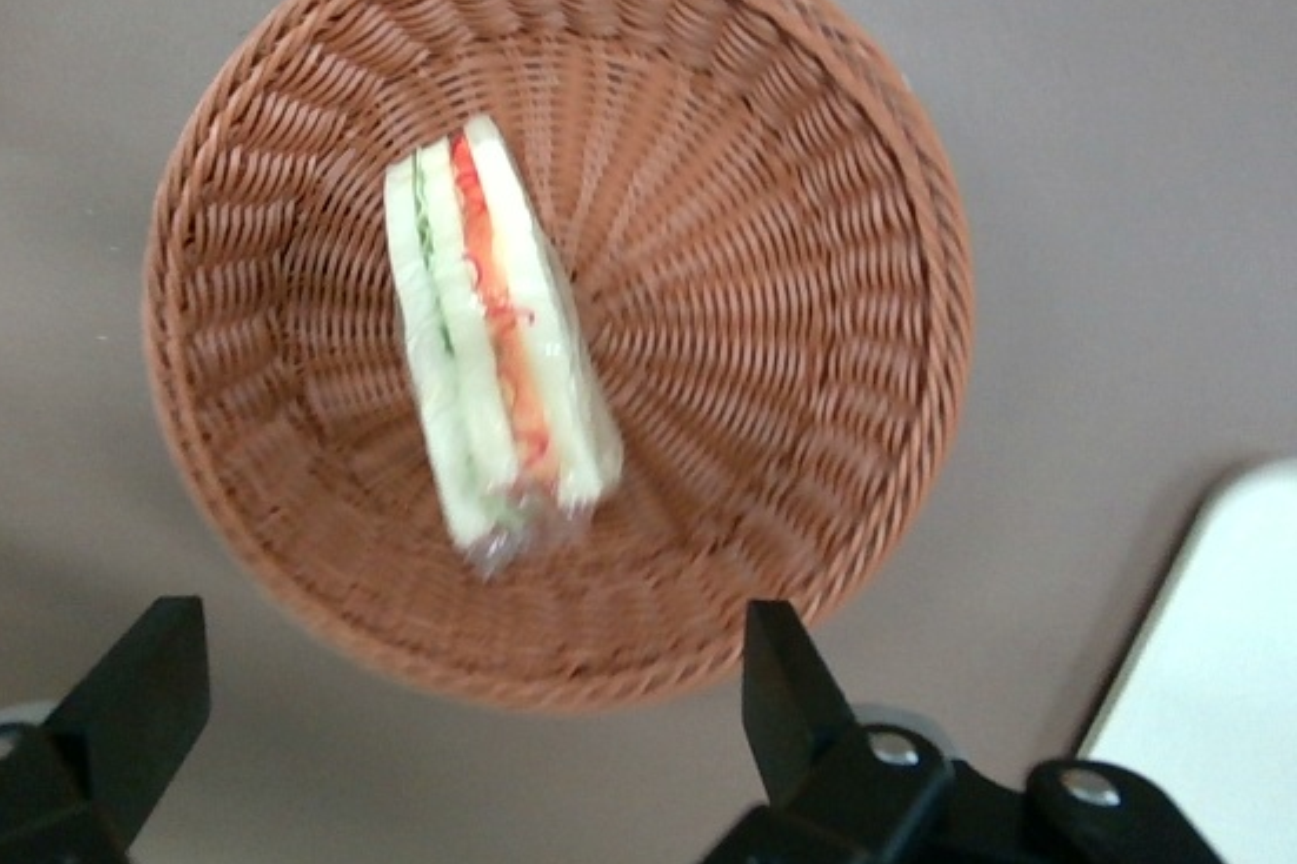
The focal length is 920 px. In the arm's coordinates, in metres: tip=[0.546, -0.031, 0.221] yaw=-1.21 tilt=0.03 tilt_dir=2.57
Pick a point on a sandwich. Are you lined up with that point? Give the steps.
Sandwich: at (488, 347)
Where the gripper would land: (514, 436)
Error right in the picture: about -0.009 m
Error up in the picture: about 0.022 m
Picture right, in the arm's axes = (cos(yaw), sin(yaw)) = (cos(-1.21), sin(-1.21)) = (0.353, -0.936)
Picture up, in the arm's axes = (-sin(yaw), cos(yaw)) = (0.936, 0.353)
Move = error right * picture right + error up * picture up = -0.009 * (0.353, -0.936) + 0.022 * (0.936, 0.353) = (0.017, 0.016) m
Target = tip + move = (0.546, -0.031) + (0.017, 0.016) = (0.563, -0.015) m
Distance to move = sqrt(0.017^2 + 0.016^2) = 0.023 m
Lined up (within 0.02 m)? 0.023 >= 0.02, so no
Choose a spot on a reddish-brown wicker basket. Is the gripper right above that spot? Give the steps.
Reddish-brown wicker basket: at (780, 213)
Where the gripper would land: (514, 436)
Error right in the picture: about 0.098 m
Error up in the picture: about 0.057 m
Picture right, in the arm's axes = (cos(yaw), sin(yaw)) = (cos(-1.21), sin(-1.21)) = (0.353, -0.936)
Picture up, in the arm's axes = (-sin(yaw), cos(yaw)) = (0.936, 0.353)
Move = error right * picture right + error up * picture up = 0.098 * (0.353, -0.936) + 0.057 * (0.936, 0.353) = (0.088, -0.072) m
Target = tip + move = (0.546, -0.031) + (0.088, -0.072) = (0.634, -0.103) m
Distance to move = sqrt(0.088^2 + (-0.072)^2) = 0.114 m
Lined up (within 0.02 m)? 0.114 >= 0.02, so no
